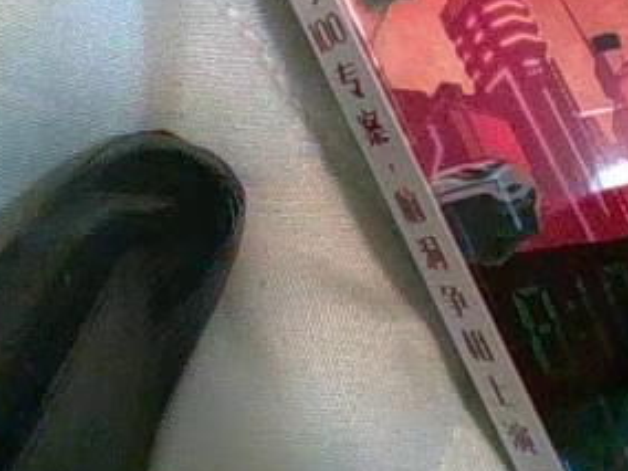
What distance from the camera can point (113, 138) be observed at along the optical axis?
0.094m

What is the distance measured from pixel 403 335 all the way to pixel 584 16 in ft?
0.141

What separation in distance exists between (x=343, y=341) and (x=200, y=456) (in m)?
0.020

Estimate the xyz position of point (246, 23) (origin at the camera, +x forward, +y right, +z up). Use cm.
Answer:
(10.0, -0.8, 2.4)

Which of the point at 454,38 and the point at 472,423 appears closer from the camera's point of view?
the point at 454,38

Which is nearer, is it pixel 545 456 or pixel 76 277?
pixel 76 277

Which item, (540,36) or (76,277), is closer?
(76,277)

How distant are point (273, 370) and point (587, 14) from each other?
5.4cm

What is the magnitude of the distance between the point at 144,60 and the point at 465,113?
3.4 cm

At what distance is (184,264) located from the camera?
0.084 meters

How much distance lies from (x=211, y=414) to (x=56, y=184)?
2.9 cm

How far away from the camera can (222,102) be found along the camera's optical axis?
10.1 cm

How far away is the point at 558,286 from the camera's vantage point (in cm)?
9.7

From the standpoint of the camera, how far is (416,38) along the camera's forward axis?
0.296 feet

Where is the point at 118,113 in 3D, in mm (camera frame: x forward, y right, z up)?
(96, -20, 13)

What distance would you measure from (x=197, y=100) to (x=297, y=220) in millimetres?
17

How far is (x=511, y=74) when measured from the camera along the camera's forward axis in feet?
0.310

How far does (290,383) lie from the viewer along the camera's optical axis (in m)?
0.104

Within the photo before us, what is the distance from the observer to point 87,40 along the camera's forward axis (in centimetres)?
9.3

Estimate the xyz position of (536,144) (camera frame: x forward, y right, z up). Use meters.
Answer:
(0.096, 0.024, 0.010)

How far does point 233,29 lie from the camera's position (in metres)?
0.100
